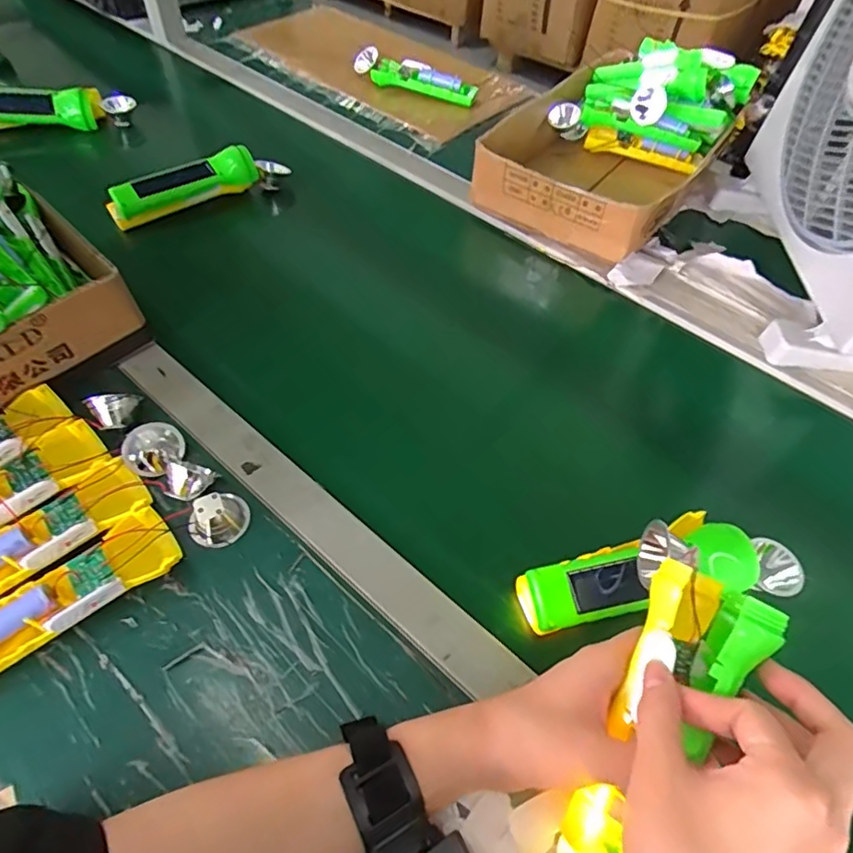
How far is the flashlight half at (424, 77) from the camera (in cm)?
85.6
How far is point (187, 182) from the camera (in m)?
0.62
